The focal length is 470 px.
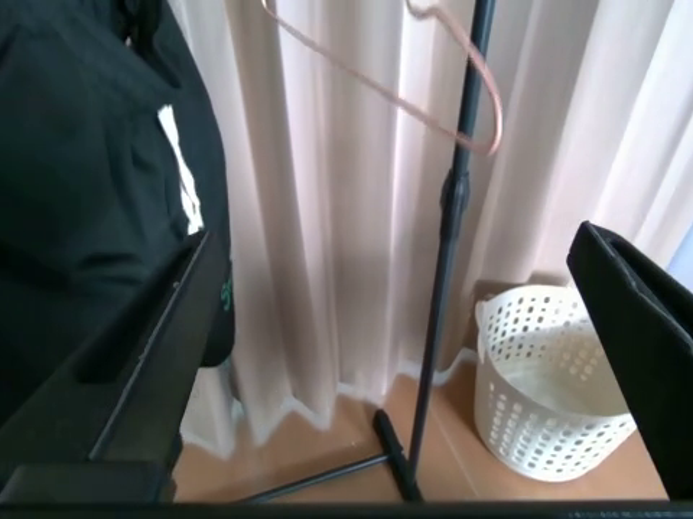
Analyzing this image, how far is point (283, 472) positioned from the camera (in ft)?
3.811

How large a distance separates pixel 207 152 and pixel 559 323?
3.346ft

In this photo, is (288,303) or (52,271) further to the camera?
(288,303)

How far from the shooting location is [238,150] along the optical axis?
78.7 cm

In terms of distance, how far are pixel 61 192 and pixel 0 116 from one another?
5.3cm

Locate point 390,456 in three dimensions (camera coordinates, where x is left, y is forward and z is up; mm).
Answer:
(-111, 1161, -486)

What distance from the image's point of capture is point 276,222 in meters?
0.882

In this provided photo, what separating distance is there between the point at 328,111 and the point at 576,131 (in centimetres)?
54.5

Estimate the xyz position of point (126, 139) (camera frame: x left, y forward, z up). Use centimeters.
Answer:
(17.0, 37.3, 9.4)

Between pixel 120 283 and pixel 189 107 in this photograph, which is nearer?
pixel 120 283

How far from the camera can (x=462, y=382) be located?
1.356 metres

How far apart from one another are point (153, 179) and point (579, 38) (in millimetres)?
780

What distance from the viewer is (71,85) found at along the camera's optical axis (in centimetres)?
29.3

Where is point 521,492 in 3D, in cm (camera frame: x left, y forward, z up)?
(-41.8, 109.9, -55.4)

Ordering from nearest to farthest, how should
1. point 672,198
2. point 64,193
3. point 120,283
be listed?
point 64,193, point 120,283, point 672,198

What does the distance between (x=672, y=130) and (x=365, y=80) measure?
77.1 cm

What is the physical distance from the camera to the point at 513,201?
41.53 inches

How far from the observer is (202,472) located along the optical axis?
1.167m

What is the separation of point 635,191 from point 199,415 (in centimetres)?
119.5

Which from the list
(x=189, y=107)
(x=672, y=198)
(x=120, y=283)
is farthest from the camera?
(x=672, y=198)

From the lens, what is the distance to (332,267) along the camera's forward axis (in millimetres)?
1044

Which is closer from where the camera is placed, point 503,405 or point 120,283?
point 120,283

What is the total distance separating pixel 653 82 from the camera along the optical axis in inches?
37.20
